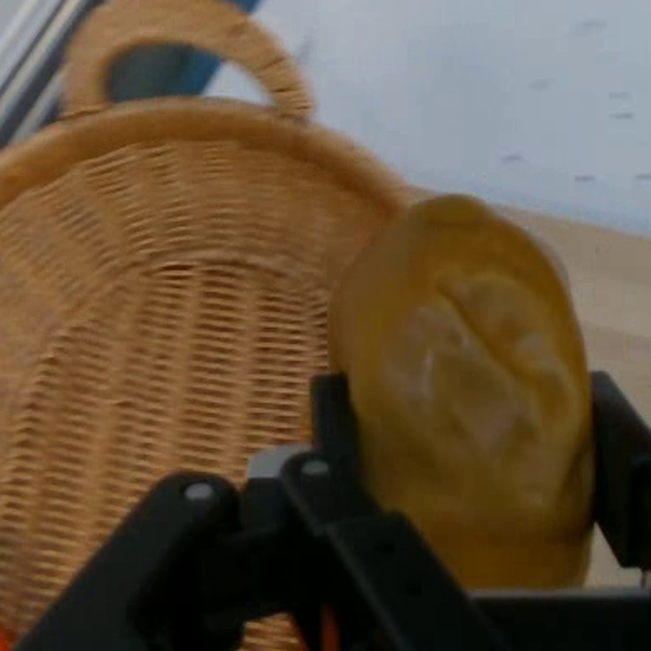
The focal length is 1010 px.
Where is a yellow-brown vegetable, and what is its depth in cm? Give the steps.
Position in the image: (453, 329)
Edge pixels: (356, 412), (588, 379)
Size in pixels = sqrt((588 - 356)**2 + (412 - 379)**2) = 234 px
Actual size ~ 3.8 cm
Depth = focal length * actual size / size in pixels = 1010 * 3.8 / 234 = 16.4 cm
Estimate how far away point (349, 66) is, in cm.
53.3
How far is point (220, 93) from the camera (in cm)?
55.2
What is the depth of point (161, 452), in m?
0.438
